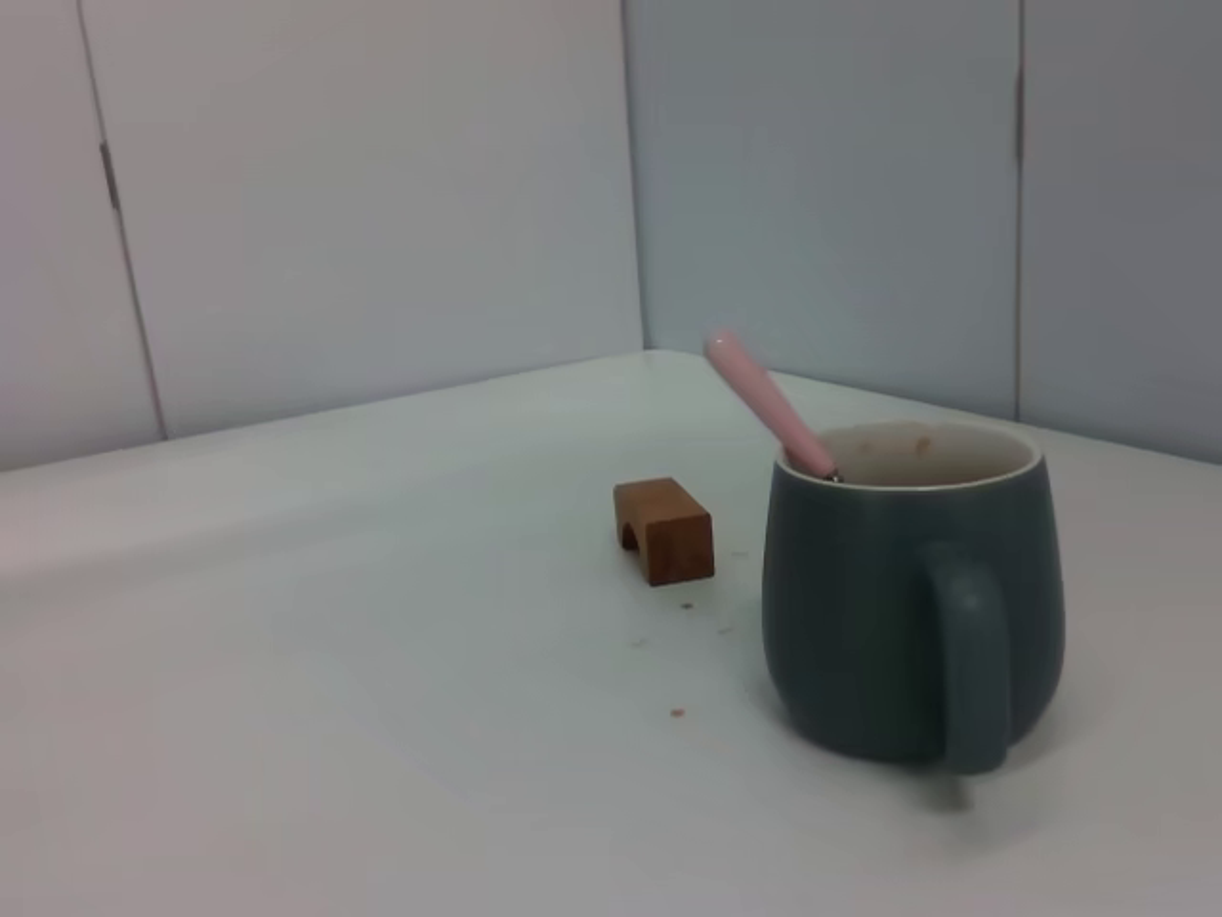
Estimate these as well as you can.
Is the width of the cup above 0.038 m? yep
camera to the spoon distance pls approx. 0.362 m
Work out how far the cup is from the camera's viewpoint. approx. 0.314 m
